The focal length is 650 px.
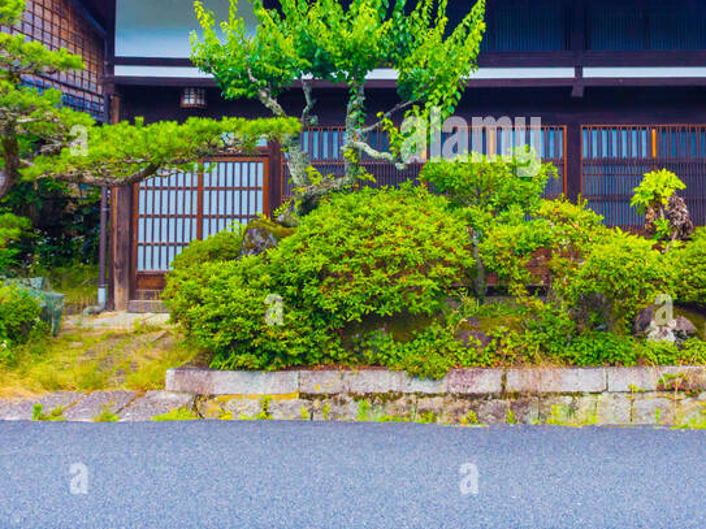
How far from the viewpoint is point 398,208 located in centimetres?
722

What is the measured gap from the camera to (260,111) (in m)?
11.0

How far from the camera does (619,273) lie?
20.5 feet

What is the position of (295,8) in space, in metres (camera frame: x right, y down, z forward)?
(-0.62, -3.08, 7.77)

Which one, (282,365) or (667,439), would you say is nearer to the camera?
(667,439)

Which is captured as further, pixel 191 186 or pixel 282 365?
pixel 191 186

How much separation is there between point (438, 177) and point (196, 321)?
299cm

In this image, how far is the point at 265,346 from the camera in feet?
22.6

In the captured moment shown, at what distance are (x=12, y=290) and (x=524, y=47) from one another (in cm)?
776

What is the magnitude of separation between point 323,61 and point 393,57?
84 cm

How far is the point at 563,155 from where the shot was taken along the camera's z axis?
10047 mm

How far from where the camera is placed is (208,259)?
8496mm

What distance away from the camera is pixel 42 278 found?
1134 cm

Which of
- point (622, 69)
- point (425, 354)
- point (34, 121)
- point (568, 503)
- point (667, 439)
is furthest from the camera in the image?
point (622, 69)

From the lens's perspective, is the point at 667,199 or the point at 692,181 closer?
the point at 667,199

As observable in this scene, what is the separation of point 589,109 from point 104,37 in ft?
29.7

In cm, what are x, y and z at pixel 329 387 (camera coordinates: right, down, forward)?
(-15, 119, 673)

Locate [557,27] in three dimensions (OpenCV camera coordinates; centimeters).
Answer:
(329, -380, 973)

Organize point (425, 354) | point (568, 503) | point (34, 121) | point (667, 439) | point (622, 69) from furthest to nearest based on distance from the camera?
point (622, 69) → point (34, 121) → point (425, 354) → point (667, 439) → point (568, 503)

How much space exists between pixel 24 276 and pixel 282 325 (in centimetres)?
598

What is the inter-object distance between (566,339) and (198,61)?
18.6ft

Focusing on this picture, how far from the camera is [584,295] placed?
6676 mm

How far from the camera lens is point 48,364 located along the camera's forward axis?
8.21m
